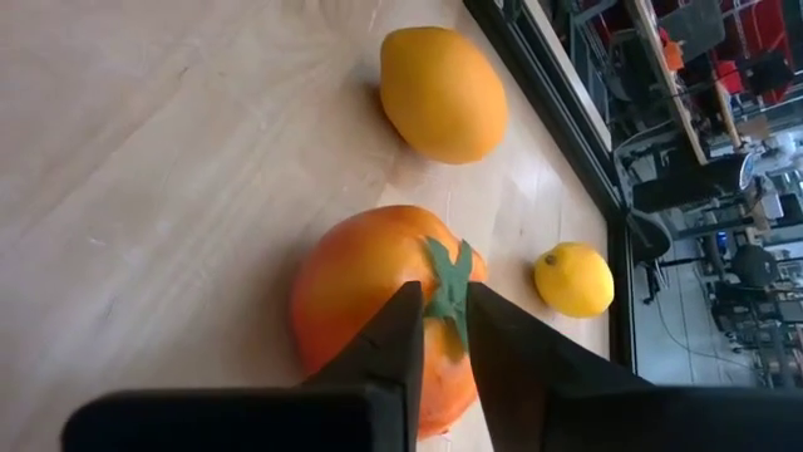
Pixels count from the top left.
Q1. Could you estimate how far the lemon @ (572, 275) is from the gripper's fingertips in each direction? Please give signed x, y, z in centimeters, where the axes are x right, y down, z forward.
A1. (10.4, 1.4, 16.9)

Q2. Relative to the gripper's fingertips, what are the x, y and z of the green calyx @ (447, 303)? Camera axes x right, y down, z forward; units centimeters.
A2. (0.2, 0.4, 1.1)

